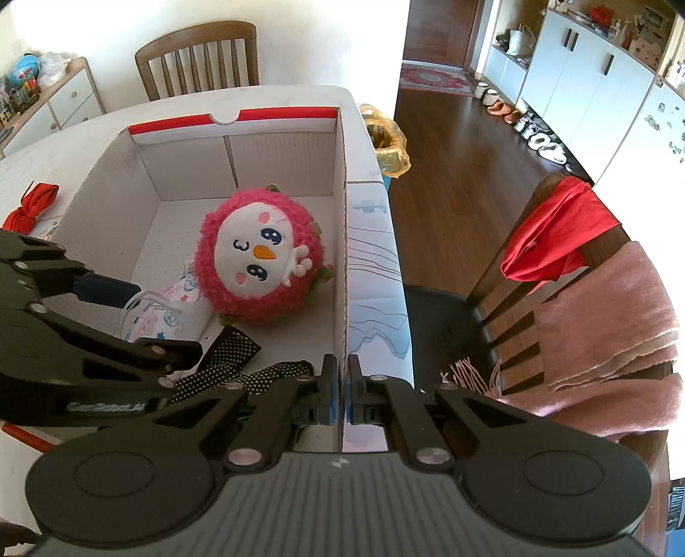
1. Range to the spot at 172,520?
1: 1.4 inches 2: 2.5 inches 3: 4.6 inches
1
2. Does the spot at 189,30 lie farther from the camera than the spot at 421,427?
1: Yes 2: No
1
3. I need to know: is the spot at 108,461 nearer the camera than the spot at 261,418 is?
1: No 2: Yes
2
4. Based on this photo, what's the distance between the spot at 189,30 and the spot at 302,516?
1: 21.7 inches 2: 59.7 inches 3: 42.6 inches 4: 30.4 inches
3
